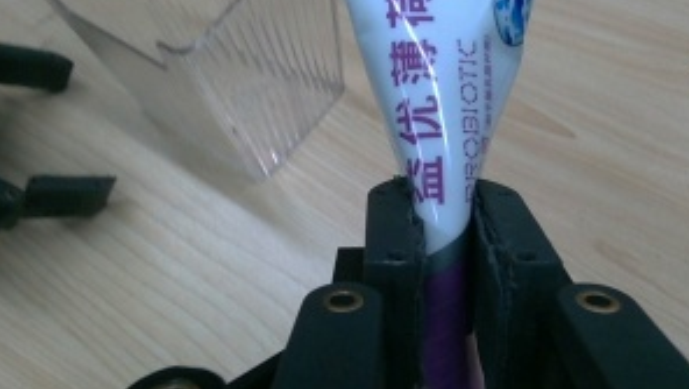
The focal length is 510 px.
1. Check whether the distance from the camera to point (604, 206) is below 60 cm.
yes
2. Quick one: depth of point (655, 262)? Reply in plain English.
Point (655, 262) sits 23.1 cm from the camera.
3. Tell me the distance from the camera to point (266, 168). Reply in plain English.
The camera depth at point (266, 168) is 27.2 cm.
